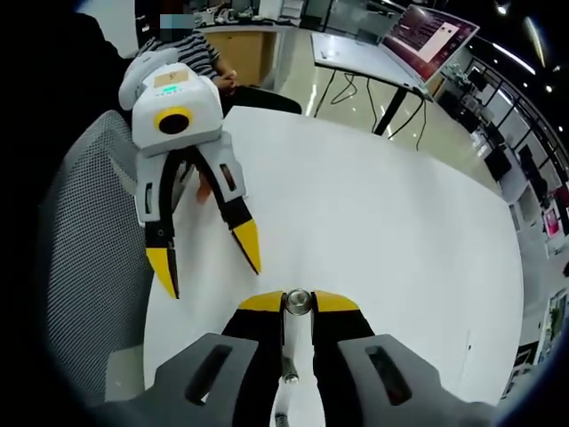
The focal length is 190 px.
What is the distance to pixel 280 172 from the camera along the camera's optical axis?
0.295 m

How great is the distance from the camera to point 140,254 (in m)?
0.197

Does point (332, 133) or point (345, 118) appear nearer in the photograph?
point (332, 133)

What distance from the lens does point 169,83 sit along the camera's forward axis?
0.263ft

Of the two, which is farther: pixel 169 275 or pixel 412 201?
pixel 412 201

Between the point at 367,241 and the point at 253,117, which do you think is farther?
the point at 253,117

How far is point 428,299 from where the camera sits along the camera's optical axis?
0.734 ft

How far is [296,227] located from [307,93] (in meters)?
2.042

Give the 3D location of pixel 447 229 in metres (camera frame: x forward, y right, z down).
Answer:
(0.294, 0.329, 0.039)

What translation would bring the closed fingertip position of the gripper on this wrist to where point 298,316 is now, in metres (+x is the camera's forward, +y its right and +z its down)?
(0.075, 0.004, 0.065)

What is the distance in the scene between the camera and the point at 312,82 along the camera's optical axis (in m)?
1.979

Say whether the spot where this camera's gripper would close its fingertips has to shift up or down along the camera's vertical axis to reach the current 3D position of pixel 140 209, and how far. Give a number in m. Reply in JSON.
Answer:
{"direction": "up", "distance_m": 0.063}

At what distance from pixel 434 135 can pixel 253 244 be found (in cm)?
290.5

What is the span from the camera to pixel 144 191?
0.401ft

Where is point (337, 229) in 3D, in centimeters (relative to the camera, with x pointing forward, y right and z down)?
(26.2, 6.6, 2.6)

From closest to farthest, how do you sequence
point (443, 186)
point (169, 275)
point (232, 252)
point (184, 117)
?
point (184, 117) → point (169, 275) → point (232, 252) → point (443, 186)

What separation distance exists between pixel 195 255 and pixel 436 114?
161.99 inches

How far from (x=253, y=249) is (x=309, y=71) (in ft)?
9.350

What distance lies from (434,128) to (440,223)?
9.365 feet

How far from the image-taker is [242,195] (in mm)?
158

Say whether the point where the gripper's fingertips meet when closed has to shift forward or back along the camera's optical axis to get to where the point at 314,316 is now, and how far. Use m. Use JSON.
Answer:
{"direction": "back", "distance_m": 0.043}

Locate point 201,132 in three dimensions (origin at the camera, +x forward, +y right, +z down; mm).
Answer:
(124, -69, -60)

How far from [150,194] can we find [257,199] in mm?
156

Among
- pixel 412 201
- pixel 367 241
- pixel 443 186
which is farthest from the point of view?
pixel 443 186

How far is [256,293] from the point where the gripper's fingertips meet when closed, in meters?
0.101

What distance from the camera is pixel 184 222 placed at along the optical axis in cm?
23.3

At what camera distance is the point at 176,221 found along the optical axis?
0.232 m
